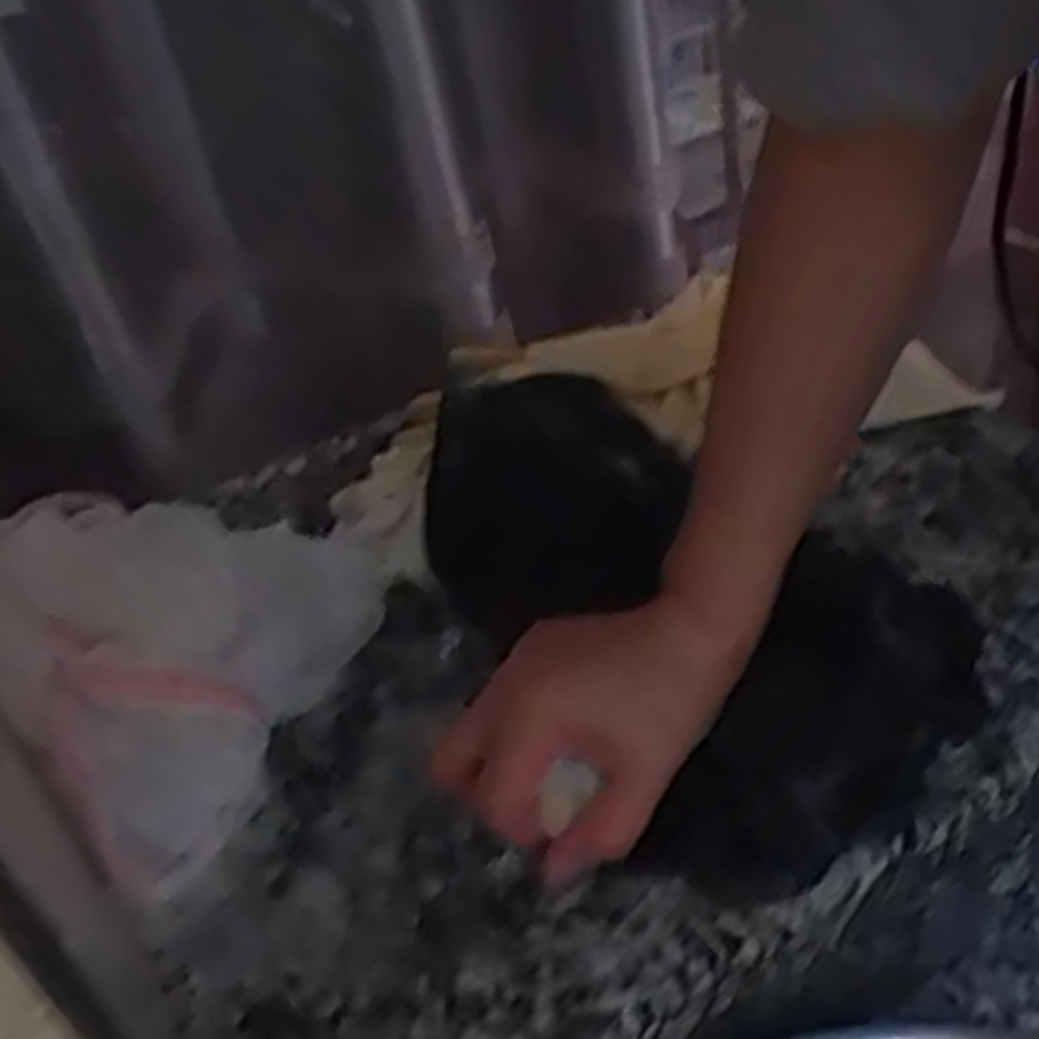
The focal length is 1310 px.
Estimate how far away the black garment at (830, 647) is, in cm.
57.7
